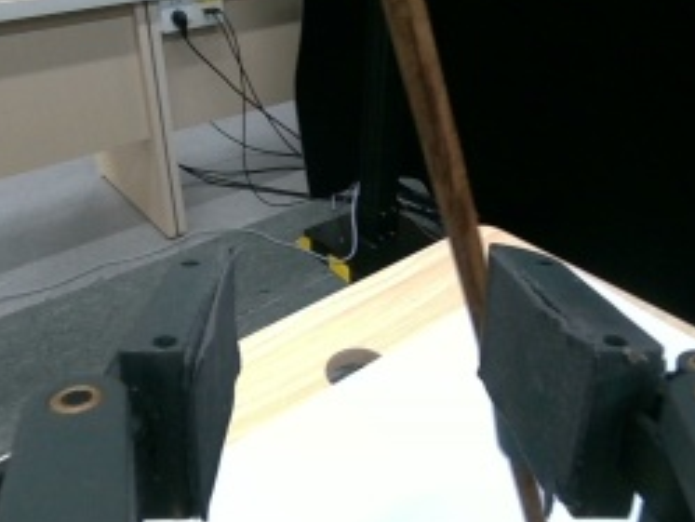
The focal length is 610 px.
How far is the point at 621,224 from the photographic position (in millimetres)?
1256

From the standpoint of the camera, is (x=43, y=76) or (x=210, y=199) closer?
(x=43, y=76)

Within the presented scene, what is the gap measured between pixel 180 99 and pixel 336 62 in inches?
17.52

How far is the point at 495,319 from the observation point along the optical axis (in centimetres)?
10.1

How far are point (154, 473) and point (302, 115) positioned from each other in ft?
4.992

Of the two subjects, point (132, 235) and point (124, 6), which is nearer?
point (124, 6)

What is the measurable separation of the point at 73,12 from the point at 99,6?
0.058m

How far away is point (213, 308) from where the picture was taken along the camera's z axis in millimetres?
83

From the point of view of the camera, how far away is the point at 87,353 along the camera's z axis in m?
1.387

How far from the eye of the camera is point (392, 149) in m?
1.603

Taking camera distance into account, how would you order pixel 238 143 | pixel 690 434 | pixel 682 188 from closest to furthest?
pixel 690 434, pixel 682 188, pixel 238 143

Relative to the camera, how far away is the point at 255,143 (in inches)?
92.05

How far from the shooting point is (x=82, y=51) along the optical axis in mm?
1377

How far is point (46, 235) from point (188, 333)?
1.959 meters

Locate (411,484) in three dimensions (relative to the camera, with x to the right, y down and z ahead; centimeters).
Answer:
(3.7, 13.2, 36.2)

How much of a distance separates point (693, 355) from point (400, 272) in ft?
1.330

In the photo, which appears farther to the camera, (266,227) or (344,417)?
(266,227)

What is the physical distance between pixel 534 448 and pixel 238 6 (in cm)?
164.9

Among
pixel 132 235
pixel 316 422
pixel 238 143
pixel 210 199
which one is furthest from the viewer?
pixel 238 143

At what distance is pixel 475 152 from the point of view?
57.55 inches

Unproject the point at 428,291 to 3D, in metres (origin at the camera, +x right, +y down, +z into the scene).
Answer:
(0.071, 0.027, 0.549)

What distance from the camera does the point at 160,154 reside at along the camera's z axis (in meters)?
1.657

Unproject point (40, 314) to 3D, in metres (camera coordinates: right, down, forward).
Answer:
(-0.784, 0.135, 1.497)
